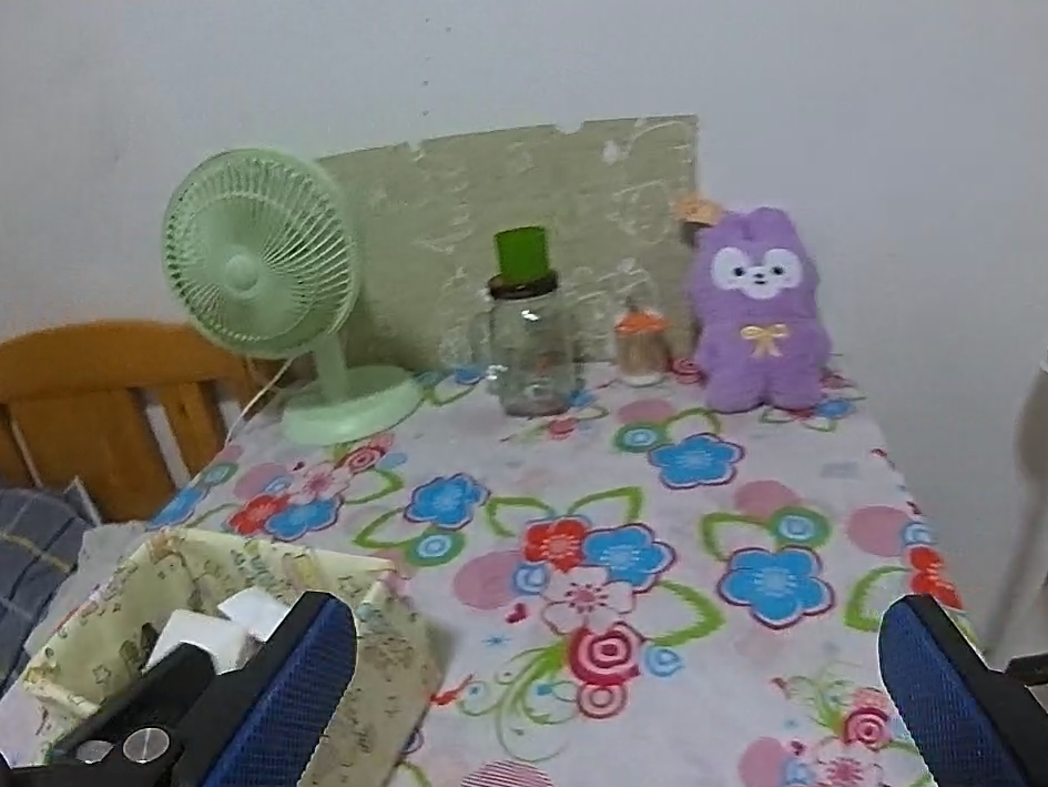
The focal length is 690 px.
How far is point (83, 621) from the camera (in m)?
0.307
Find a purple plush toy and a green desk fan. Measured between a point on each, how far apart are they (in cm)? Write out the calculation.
Purple plush toy: pixel (753, 279), depth ≈ 66.8 cm
Green desk fan: pixel (261, 249), depth ≈ 54.9 cm
Offset in the image plane ≈ 46.0 cm
Depth offset = 66.8 - 54.9 = 11.9 cm
Total distance = √(offset in the image plane² + depth offset²) = √(46.0² + 11.9²) = 47.5 cm
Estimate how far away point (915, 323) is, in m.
0.771
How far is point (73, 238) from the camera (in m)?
0.780
